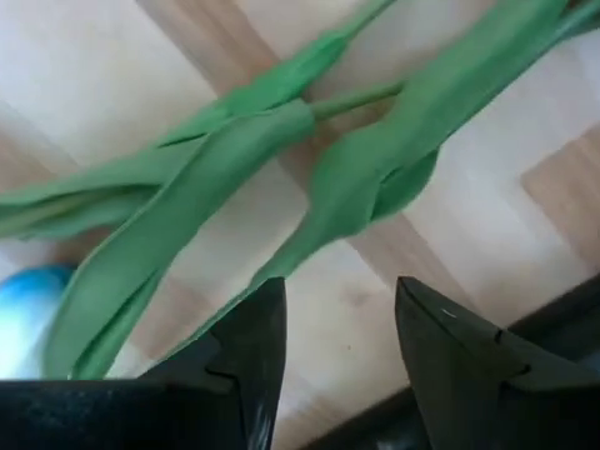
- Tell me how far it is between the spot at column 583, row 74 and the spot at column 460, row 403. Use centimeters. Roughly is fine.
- 11 cm
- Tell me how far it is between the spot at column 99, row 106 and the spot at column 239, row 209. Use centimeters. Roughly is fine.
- 5 cm
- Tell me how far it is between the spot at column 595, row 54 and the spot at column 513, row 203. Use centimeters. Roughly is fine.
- 5 cm
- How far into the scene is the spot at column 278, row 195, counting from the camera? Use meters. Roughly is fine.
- 0.13 m
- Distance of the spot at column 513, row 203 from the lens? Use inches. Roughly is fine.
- 5 in
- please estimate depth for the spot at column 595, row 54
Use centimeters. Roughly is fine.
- 12 cm
